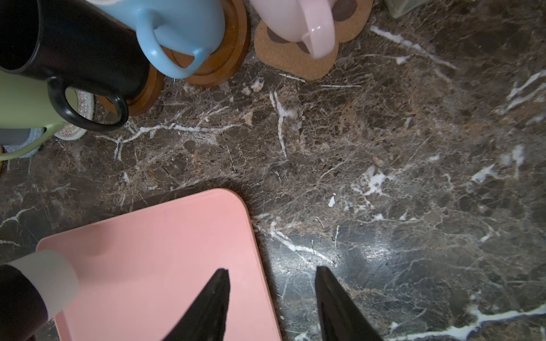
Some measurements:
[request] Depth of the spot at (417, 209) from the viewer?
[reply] Depth: 189 millimeters.
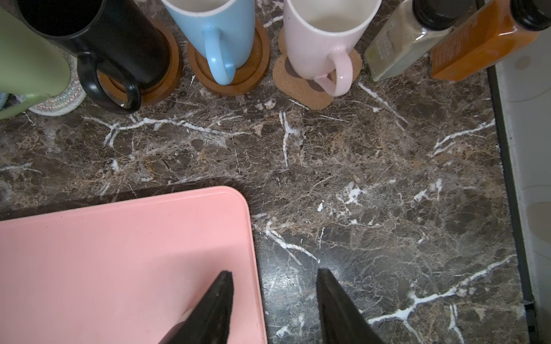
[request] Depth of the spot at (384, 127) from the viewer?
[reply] Depth: 262 millimeters.
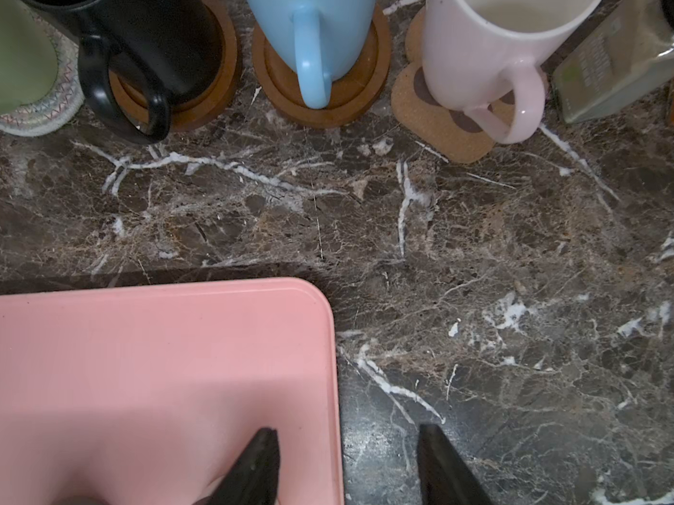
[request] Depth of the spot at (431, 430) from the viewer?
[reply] Depth: 89 millimeters.
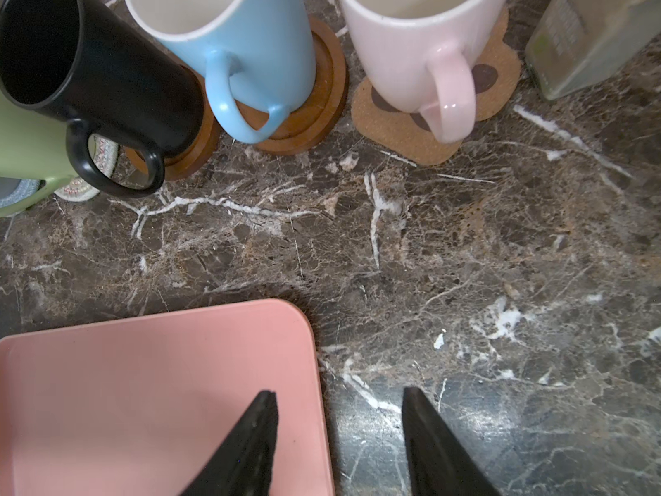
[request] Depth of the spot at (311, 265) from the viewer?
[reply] Depth: 232 millimeters.
